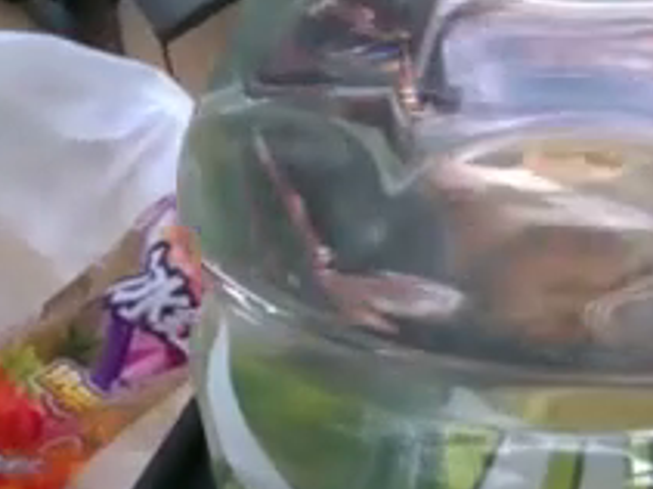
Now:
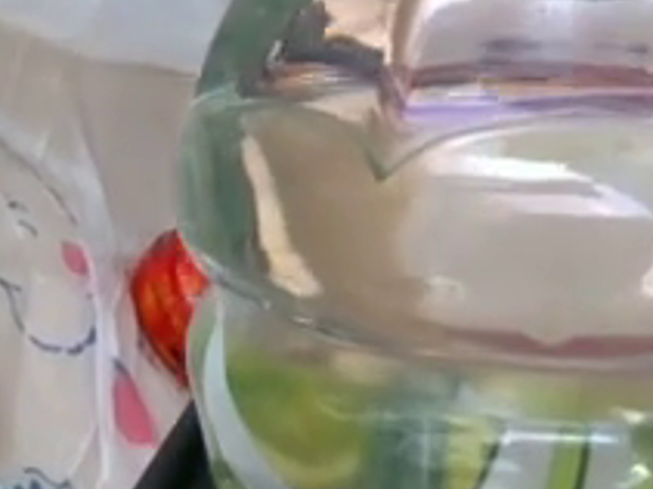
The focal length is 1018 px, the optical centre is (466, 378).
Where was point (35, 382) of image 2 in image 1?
out of view
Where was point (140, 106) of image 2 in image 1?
out of view
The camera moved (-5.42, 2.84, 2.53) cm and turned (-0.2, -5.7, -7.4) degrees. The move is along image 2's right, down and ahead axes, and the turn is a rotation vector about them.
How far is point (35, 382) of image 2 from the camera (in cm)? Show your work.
Same point in image 1: out of view, so can't triangulate
Depth by eye ≈ 29.3 cm
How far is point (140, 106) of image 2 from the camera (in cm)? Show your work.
Same point in image 1: out of view, so can't triangulate
Depth by eye ≈ 39.9 cm
